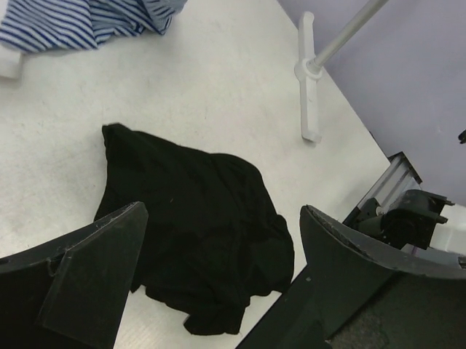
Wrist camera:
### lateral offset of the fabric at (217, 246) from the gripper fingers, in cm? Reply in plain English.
For the fabric at (217, 246): 1.4 cm to the left.

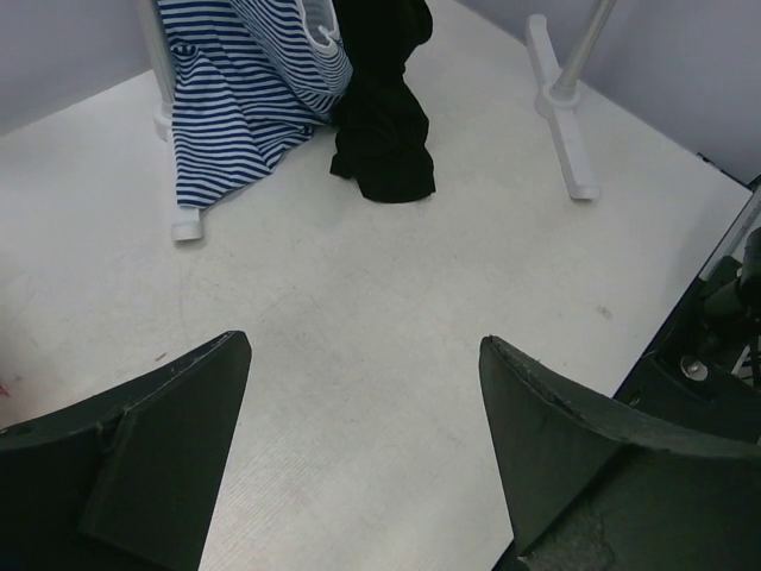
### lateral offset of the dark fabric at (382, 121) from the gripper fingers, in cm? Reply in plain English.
For the dark fabric at (382, 121): 0.3 cm to the right.

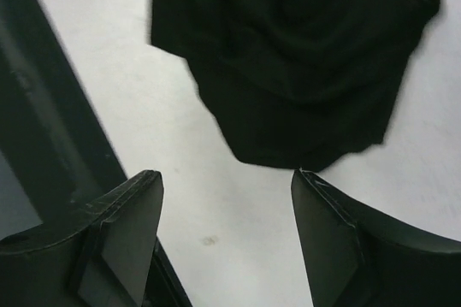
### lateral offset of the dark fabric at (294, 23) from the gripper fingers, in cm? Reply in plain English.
For the dark fabric: 5.0 cm to the right.

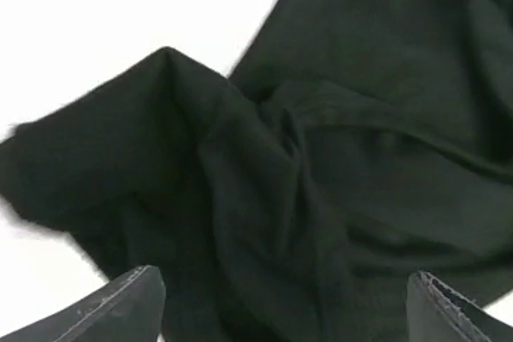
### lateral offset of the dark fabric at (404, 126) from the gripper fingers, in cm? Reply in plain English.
For the dark fabric: 4.8 cm to the right.

